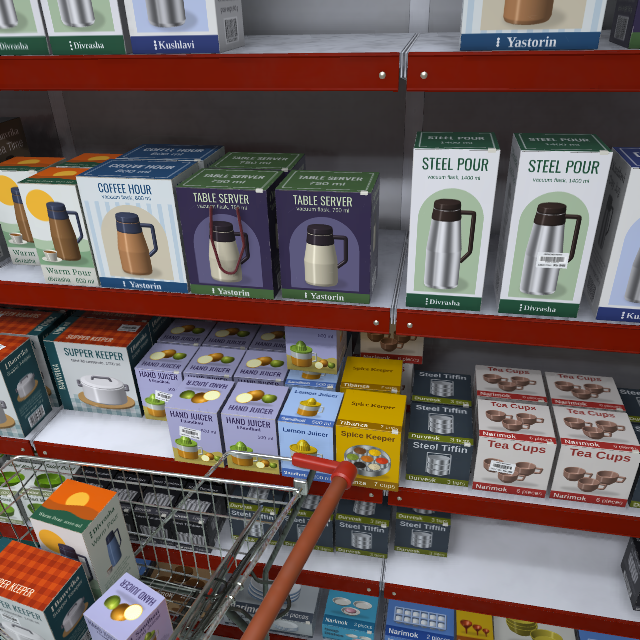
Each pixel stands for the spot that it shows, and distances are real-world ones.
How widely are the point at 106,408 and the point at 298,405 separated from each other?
558 millimetres

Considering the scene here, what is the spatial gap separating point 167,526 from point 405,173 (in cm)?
106.7

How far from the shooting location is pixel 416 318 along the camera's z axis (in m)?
1.073

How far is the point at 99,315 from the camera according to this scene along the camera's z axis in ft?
5.032

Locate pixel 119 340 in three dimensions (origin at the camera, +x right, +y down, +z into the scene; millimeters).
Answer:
(-488, 50, 1421)

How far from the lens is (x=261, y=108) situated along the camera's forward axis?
134.2 cm

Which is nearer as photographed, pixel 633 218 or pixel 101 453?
pixel 633 218

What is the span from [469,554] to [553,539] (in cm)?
23.3

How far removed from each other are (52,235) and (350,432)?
714mm

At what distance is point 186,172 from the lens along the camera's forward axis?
1097 mm

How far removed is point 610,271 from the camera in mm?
971

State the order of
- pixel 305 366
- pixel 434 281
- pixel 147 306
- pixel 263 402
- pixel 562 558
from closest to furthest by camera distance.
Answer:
1. pixel 434 281
2. pixel 147 306
3. pixel 263 402
4. pixel 305 366
5. pixel 562 558

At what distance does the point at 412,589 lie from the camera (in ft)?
4.659

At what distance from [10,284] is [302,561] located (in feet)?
2.683

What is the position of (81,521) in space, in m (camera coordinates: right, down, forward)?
(-0.516, 0.436, 1.261)

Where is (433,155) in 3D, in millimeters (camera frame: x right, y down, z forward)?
(182, -264, 935)

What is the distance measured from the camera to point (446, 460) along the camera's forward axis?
123.7 cm

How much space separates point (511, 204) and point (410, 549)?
0.952m

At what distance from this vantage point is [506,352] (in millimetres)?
1529

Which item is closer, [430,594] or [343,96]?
[343,96]

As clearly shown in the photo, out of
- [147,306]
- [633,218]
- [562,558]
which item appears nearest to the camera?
[633,218]

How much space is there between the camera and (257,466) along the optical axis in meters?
1.312

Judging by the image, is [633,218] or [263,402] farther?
[263,402]
